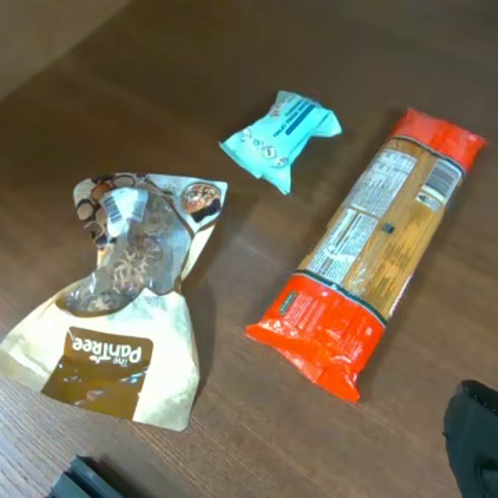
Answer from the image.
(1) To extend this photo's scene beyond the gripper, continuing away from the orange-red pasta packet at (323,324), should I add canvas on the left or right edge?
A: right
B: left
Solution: B
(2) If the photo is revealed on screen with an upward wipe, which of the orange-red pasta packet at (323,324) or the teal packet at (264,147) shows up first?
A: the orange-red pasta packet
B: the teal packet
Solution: A
